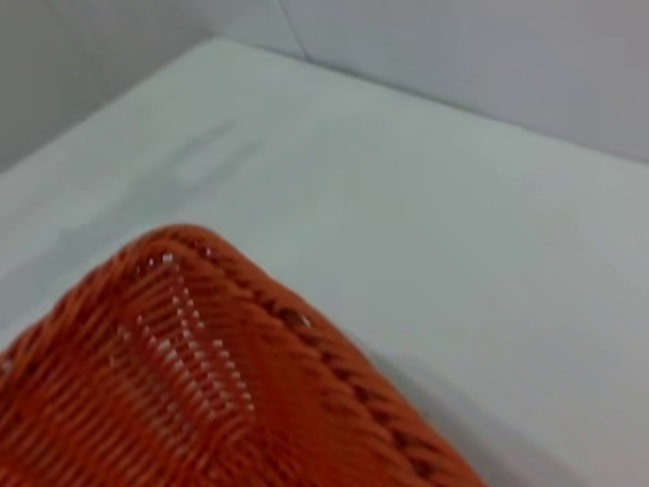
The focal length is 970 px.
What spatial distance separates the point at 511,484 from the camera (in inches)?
14.13

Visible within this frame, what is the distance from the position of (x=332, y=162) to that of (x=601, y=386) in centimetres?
27.4

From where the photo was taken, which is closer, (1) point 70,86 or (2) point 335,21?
(2) point 335,21

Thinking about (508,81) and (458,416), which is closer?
(458,416)

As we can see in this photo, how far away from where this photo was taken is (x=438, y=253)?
1.593 feet

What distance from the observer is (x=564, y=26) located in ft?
1.480

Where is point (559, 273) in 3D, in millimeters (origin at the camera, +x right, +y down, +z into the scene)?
(105, 13, 435)

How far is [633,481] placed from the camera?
338 millimetres

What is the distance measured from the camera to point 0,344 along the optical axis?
1.982 feet

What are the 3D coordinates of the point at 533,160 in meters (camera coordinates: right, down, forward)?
(0.111, -0.044, 0.515)

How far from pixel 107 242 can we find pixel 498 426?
1.157 ft

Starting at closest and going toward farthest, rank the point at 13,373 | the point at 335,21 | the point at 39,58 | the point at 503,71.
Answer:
the point at 13,373 → the point at 503,71 → the point at 335,21 → the point at 39,58

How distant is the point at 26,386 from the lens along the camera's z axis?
0.366 metres

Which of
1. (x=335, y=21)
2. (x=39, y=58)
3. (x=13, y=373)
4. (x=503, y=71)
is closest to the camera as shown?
(x=13, y=373)

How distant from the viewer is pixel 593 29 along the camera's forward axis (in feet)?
1.429

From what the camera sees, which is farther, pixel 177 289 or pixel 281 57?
pixel 281 57

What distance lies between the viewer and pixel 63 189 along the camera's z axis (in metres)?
0.761

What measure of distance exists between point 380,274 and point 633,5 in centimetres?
17.6

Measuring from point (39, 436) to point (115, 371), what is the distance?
0.036 meters

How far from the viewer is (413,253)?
1.624 feet

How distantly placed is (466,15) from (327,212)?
0.135 metres

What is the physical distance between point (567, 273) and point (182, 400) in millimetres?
176

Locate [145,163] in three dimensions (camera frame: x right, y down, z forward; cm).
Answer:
(-13.4, -6.0, 73.0)
